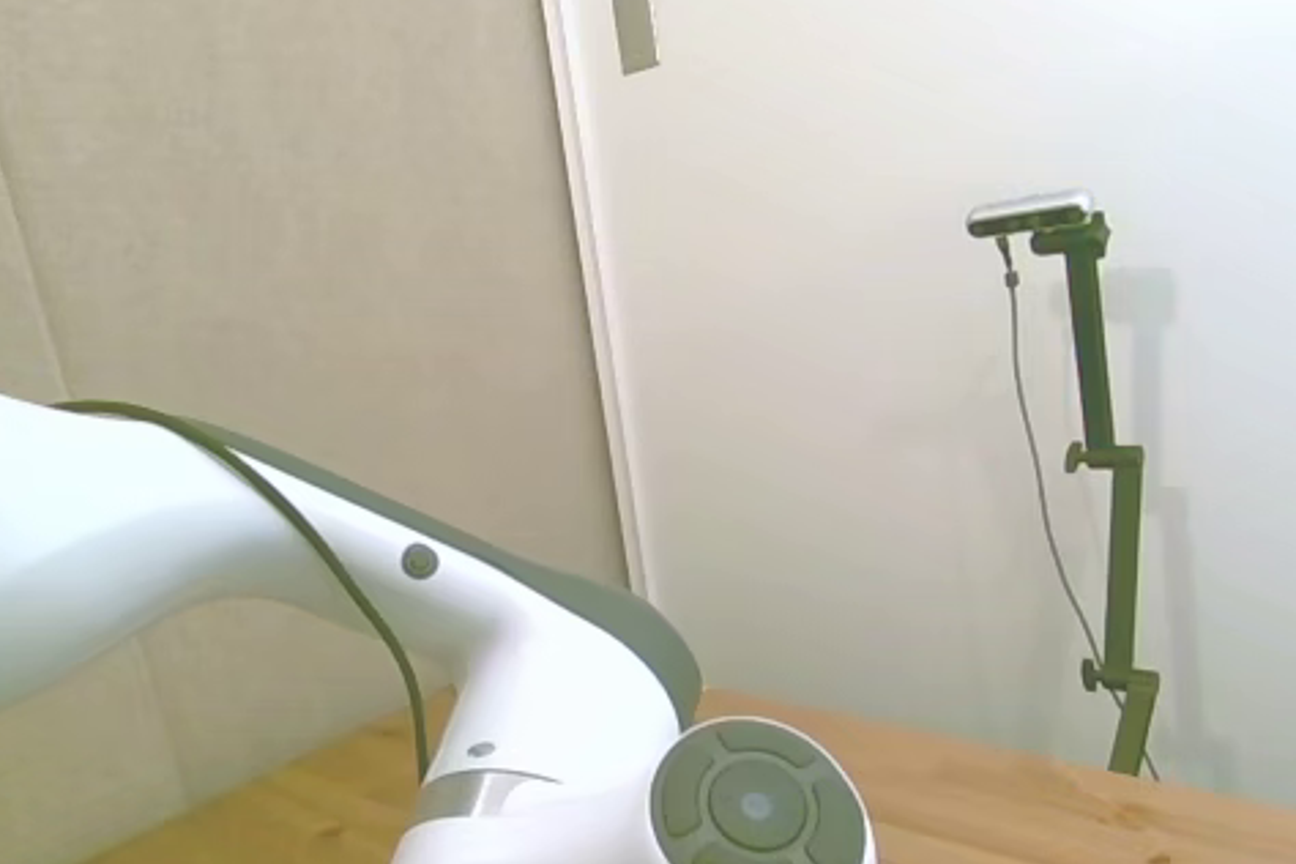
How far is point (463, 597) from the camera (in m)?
0.423
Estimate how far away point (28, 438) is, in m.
0.325
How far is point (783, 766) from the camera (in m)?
0.349
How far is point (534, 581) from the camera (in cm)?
43.9
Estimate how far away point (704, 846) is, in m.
0.327
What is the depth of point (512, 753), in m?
0.390
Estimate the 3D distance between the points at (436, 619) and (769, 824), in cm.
16.8
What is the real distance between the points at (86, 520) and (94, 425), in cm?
4.4
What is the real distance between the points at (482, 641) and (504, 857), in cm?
10.4
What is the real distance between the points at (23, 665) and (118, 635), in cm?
3.6
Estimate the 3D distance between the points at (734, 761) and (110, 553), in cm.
20.6
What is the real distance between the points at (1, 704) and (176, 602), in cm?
6.3
